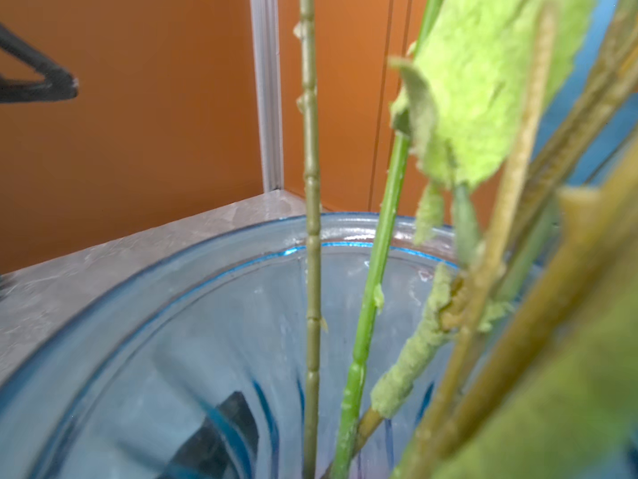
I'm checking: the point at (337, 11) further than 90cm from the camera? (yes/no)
no
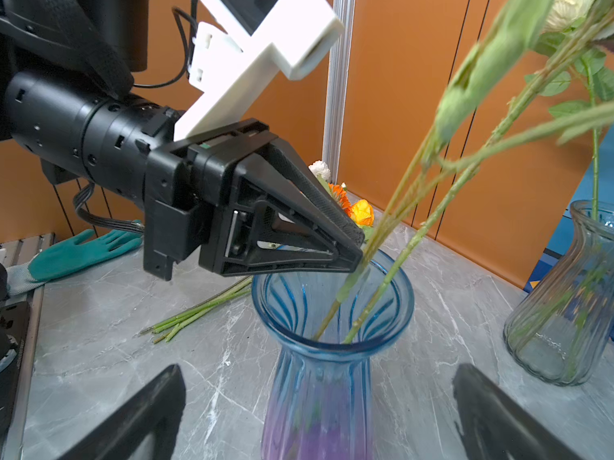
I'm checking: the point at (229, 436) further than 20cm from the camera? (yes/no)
yes
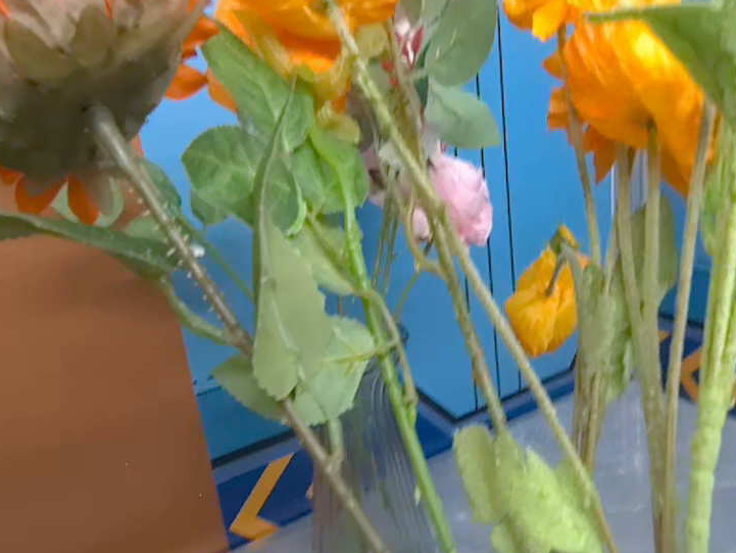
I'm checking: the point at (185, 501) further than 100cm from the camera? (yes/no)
no
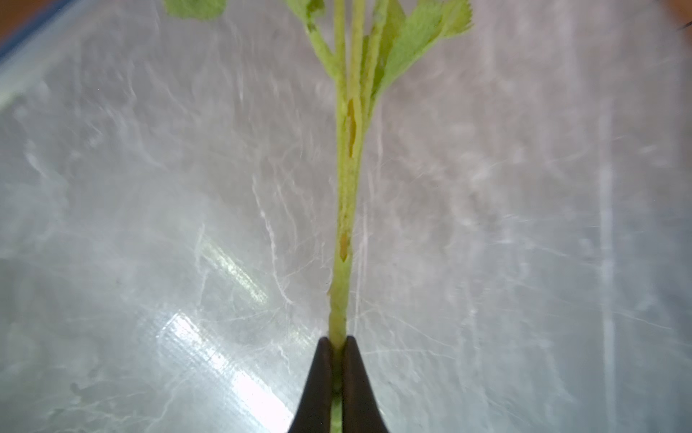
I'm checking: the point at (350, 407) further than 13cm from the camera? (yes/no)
no
